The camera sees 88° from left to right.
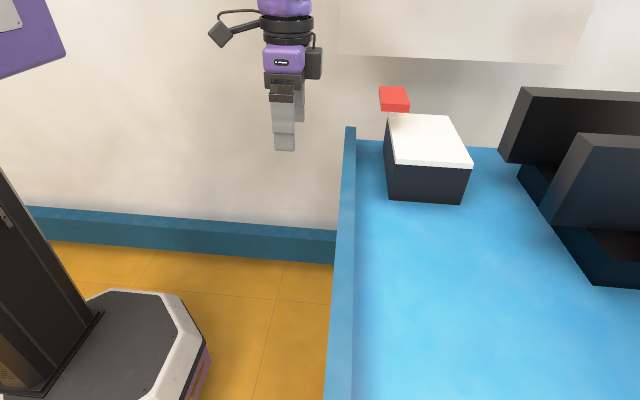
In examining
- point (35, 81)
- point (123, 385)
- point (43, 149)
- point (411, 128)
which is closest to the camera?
point (411, 128)

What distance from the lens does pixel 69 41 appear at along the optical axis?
1111 millimetres

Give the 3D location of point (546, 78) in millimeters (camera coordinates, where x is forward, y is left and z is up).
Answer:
(1038, -706, 379)

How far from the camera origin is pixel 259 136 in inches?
49.30

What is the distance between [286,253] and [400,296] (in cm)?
112.7

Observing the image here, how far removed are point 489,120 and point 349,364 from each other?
1108 mm

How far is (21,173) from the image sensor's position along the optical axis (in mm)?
1472

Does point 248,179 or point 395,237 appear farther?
point 248,179

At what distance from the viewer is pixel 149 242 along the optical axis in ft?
4.861

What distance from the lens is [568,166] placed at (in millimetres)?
354

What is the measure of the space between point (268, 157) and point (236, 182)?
19.4cm

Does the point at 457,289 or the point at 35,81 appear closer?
the point at 457,289

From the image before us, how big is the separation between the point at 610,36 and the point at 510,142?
2.713ft

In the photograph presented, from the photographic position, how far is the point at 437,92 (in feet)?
3.591

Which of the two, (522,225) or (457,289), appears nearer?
(457,289)

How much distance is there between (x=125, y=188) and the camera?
146.6 cm

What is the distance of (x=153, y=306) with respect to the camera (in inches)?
40.25

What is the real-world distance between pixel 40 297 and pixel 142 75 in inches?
29.88

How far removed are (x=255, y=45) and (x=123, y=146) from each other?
0.702 metres

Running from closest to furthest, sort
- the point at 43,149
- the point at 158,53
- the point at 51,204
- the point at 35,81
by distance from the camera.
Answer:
1. the point at 158,53
2. the point at 35,81
3. the point at 43,149
4. the point at 51,204

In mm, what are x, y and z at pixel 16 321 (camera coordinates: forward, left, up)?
(732, 667, -267)

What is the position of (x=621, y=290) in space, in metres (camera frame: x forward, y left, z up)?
(0.357, -0.323, -0.097)

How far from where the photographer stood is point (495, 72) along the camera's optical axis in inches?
41.01
